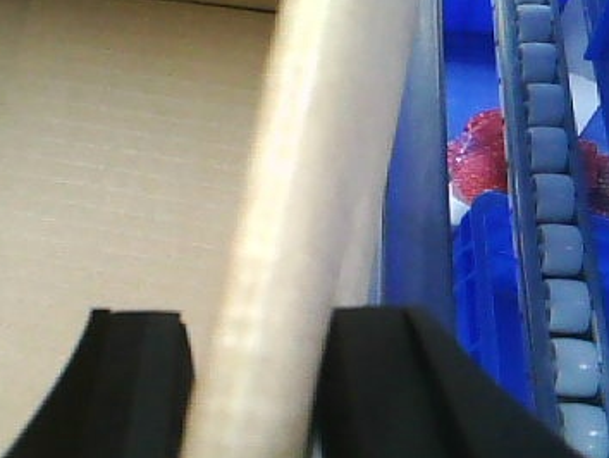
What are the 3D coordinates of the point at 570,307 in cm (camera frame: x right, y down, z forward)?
(14.6, 4.2, 49.2)

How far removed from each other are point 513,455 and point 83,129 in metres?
0.27

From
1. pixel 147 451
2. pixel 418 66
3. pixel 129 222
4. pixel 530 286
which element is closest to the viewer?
pixel 147 451

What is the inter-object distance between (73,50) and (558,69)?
365 mm

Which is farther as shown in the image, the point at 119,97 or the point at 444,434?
the point at 119,97

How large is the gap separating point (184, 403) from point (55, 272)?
23.0 cm

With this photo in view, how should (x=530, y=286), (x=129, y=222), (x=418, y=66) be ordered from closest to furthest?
(x=129, y=222) < (x=418, y=66) < (x=530, y=286)

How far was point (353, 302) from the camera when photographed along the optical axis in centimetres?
13.5

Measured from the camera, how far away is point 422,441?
3.43 inches

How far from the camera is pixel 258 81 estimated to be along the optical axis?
1.066 ft

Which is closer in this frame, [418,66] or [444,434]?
[444,434]

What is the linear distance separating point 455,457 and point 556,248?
0.44 metres

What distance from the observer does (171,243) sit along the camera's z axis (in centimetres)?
30.9

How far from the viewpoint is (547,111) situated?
1.846 feet

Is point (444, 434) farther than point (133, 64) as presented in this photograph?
No

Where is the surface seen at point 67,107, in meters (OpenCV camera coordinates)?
(-0.091, -0.046, 0.320)

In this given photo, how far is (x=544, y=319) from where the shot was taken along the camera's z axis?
19.39 inches

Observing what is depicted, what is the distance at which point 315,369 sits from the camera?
0.09 metres

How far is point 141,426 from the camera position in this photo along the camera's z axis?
8.7cm

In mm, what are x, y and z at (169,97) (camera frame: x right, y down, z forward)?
(-51, -50, 318)

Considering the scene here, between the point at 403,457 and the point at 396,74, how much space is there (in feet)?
0.25

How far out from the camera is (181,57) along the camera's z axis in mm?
320

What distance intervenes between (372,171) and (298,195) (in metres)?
0.05
